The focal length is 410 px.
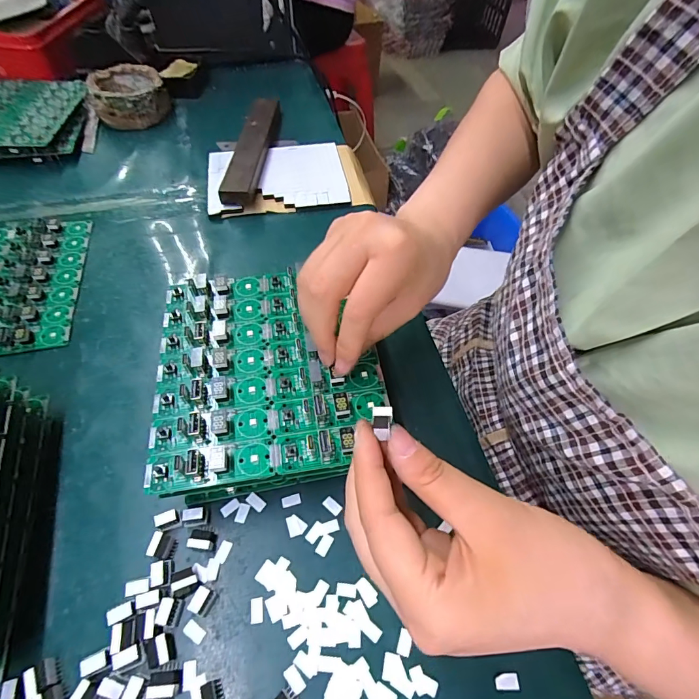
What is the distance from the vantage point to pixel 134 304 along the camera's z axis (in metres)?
0.34

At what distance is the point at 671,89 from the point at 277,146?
39.0 cm

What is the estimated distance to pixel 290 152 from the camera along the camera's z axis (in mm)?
459

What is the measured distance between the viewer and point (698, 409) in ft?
0.51

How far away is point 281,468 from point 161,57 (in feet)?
1.95

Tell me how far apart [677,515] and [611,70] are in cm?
19.7

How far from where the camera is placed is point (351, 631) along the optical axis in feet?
0.69

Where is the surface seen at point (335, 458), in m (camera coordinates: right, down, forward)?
(-0.008, 0.060, 0.223)

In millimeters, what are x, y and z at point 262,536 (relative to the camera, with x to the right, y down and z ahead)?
(-51, 110, 238)

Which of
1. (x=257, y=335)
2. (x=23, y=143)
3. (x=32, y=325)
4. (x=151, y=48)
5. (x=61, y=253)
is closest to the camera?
(x=257, y=335)

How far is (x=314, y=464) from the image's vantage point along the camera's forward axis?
222mm

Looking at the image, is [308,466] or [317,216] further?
[317,216]

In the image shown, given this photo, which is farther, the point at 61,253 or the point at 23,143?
the point at 23,143

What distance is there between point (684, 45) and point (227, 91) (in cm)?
54.8

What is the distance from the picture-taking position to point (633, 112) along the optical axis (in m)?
0.18

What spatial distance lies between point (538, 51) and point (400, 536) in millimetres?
305

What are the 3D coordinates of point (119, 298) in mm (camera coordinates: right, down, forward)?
(-191, -42, 338)

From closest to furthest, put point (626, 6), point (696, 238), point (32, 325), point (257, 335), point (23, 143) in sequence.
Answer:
point (696, 238) → point (626, 6) → point (257, 335) → point (32, 325) → point (23, 143)

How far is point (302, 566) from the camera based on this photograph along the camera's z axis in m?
0.23

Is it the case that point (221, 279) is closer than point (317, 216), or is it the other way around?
point (221, 279)

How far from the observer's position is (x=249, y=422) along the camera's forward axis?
23.3 cm

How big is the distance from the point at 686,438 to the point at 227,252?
0.35 metres

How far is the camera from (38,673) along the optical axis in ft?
0.64
